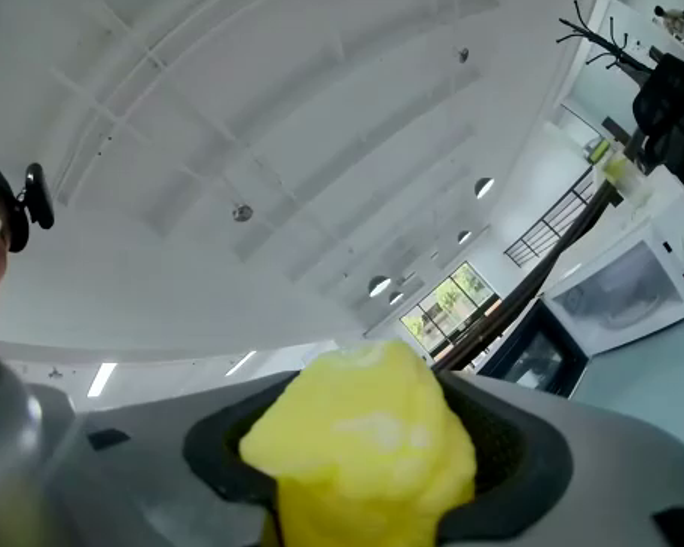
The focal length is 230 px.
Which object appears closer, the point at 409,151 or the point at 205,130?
the point at 205,130

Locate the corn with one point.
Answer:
(354, 460)

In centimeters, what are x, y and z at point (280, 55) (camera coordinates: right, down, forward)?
(-65.0, -199.5, 158.9)

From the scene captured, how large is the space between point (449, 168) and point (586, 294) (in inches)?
203.96

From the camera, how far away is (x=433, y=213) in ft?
18.305

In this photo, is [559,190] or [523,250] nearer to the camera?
[559,190]

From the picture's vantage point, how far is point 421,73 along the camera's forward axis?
7.983 feet

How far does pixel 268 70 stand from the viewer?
5.457 feet

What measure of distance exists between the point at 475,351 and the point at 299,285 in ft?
14.937

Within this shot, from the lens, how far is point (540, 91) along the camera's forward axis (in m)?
2.249

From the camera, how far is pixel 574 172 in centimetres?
275.5

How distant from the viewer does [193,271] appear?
8.987 feet

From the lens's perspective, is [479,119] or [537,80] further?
[479,119]

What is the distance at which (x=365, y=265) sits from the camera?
5751mm

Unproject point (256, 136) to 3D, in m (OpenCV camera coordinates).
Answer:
(-0.953, -1.439, 2.170)

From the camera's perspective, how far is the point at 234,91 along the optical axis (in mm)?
1666

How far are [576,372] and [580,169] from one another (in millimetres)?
4905

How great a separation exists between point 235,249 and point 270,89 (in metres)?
2.283
